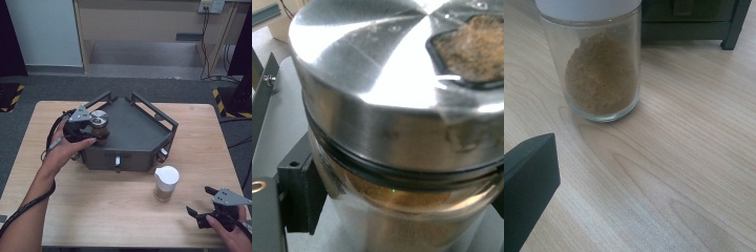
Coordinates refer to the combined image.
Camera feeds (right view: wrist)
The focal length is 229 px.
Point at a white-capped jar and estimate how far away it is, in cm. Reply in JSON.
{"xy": [601, 67], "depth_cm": 14.7}
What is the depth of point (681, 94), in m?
0.21
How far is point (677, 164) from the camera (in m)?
0.16
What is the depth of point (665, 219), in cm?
13.4
